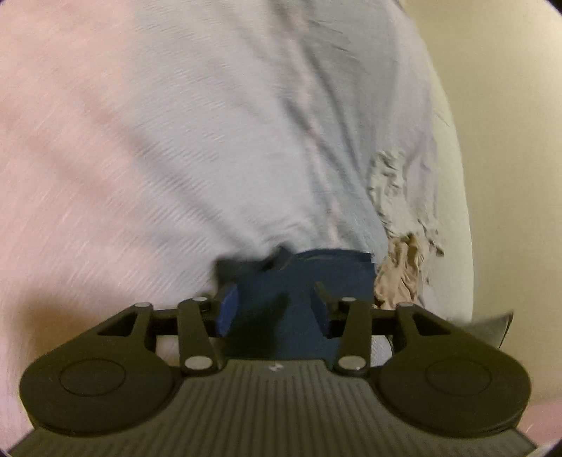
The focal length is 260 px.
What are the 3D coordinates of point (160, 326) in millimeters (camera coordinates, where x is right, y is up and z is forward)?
(-44, -33, 89)

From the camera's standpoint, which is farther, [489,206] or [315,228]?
[489,206]

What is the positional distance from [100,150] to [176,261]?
0.300 feet

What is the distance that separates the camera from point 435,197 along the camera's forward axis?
2.109 ft

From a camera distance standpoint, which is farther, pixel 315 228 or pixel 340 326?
pixel 315 228

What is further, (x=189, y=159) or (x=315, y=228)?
(x=315, y=228)

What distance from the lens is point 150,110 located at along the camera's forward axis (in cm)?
16.2

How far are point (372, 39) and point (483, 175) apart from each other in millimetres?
649

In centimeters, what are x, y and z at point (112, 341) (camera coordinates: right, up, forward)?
(-4.9, -3.0, 6.3)

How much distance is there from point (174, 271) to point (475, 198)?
0.95m

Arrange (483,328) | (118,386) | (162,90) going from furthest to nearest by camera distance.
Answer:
(483,328) → (162,90) → (118,386)

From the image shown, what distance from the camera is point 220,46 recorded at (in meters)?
0.22

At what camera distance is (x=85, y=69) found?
122 millimetres

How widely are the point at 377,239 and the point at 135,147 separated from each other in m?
0.44

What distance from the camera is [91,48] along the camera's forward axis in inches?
4.81

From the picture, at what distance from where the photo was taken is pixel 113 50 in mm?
136

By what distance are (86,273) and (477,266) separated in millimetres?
1031

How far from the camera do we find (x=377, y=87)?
418mm

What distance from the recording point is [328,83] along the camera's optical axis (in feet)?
1.19

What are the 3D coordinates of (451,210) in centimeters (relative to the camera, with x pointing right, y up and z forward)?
(51.9, 8.3, 67.7)

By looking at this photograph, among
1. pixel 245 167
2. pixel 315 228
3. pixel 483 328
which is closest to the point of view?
pixel 245 167

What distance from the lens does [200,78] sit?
7.85 inches

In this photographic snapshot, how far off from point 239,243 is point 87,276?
4.82 inches
